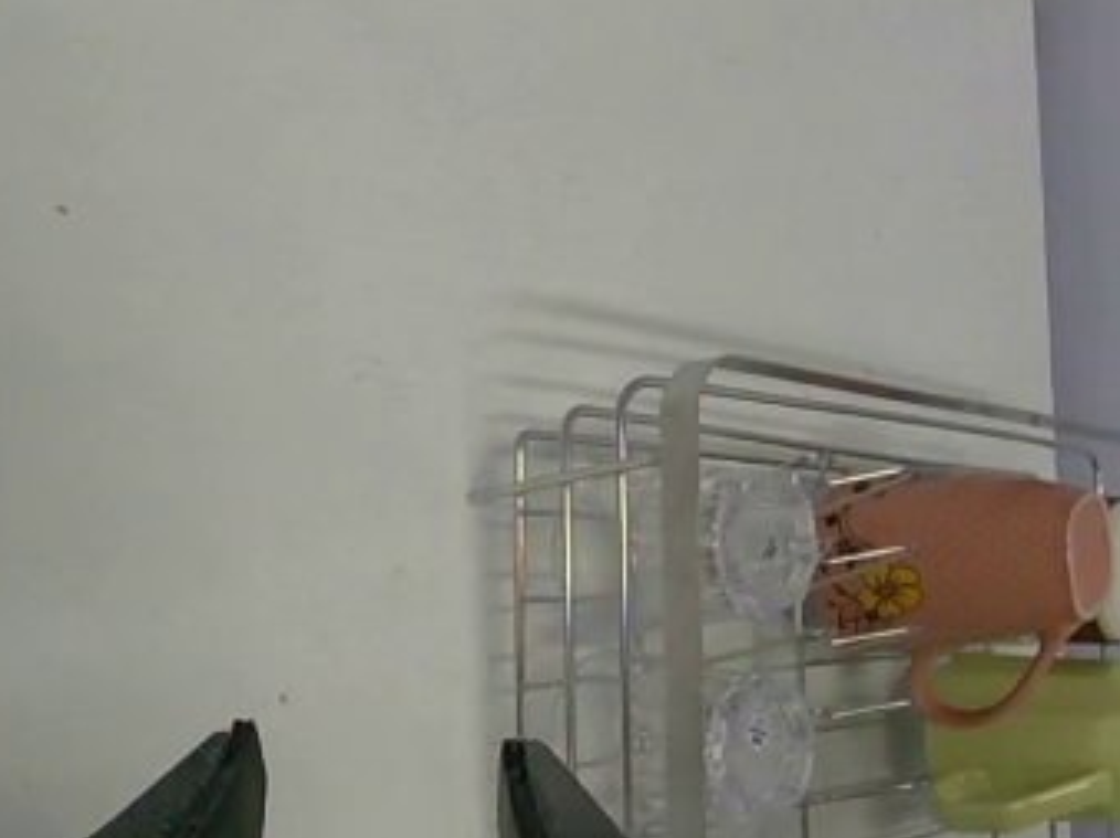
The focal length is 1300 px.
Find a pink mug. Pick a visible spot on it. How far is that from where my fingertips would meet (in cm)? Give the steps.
Where the fingertips would meet: at (377, 762), depth ~ 14.9 cm
Pink mug: at (975, 558), depth ~ 51.7 cm
Forward = object depth - fingertip depth = 51.7 - 14.9 = 36.8 cm
Right of the fingertips ~ 22.4 cm
Down from the fingertips ~ -3.8 cm
Straight-line distance = sqrt(forward**2 + right**2 + down**2) = sqrt(36.8**2 + 22.4**2 + (-3.8)**2) = 43.2 cm
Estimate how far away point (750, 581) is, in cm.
41.9
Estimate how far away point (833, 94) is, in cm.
63.9
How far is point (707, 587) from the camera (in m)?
0.419
